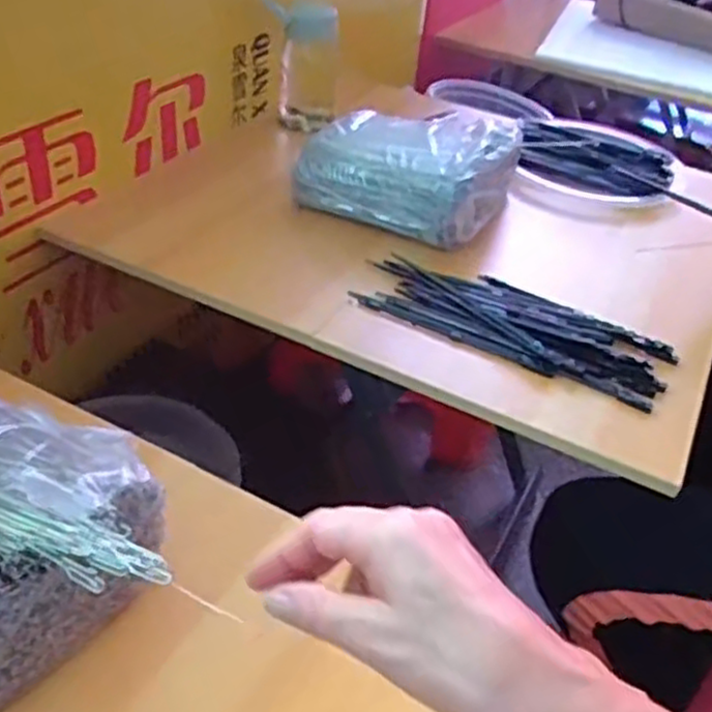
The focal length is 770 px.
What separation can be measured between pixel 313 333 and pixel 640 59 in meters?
1.193

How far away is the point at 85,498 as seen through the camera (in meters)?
0.377

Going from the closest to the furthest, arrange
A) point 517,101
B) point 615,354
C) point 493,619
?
point 493,619 < point 615,354 < point 517,101

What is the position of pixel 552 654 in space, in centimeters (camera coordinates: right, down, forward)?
(6.8, 10.4, 26.8)

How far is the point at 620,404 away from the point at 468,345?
127 mm

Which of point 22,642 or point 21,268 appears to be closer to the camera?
point 22,642

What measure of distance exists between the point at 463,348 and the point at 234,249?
0.982 feet

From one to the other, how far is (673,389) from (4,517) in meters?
0.493

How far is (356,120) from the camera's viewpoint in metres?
0.800

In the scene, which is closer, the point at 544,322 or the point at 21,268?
the point at 544,322

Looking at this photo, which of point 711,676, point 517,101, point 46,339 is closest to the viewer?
point 711,676

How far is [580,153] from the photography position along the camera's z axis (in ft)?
2.981

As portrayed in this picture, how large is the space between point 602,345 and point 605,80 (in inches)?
41.42

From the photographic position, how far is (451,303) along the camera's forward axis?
66.0cm

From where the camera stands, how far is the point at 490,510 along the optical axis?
46.40 inches

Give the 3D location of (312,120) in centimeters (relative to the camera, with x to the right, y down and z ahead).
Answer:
(-5.4, -29.2, 95.4)

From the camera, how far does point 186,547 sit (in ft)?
1.411

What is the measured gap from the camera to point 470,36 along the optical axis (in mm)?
1478

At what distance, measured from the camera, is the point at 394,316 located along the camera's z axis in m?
0.652

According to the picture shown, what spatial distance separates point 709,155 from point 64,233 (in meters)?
1.697

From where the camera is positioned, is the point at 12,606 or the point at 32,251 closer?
the point at 12,606

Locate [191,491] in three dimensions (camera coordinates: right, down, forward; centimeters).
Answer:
(-10.0, 8.2, 46.9)

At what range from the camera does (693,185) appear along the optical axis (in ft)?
3.026
